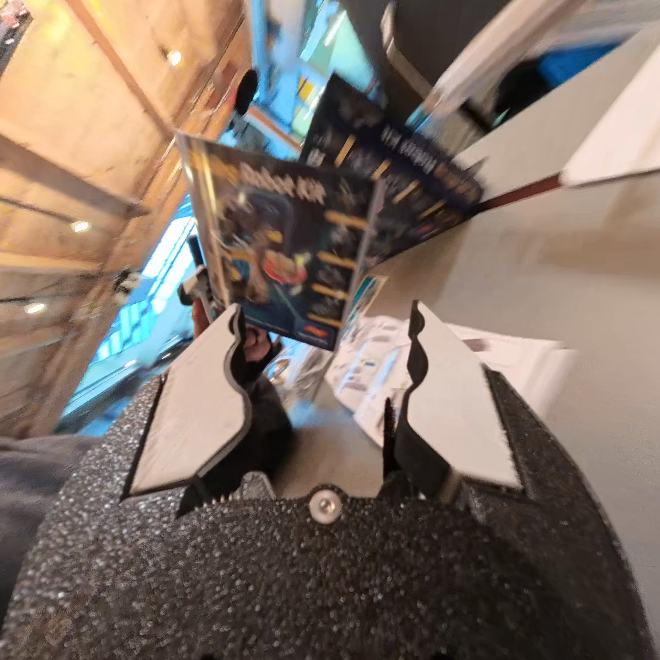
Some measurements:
So how far away from us is point (433, 257) in this picture (mm)?
382 mm.
What's the z-distance of the dark printed box at (400, 171) from the camera (mm)?
323 mm.
Depth comparison between point (40, 193) and the booklet at (285, 243): which is farther?
Point (40, 193).
is point (108, 306) nearer to camera compared to point (217, 199)
Return a boolean.
False
i need the depth for point (521, 194)
(Unit: mm)
287 mm.
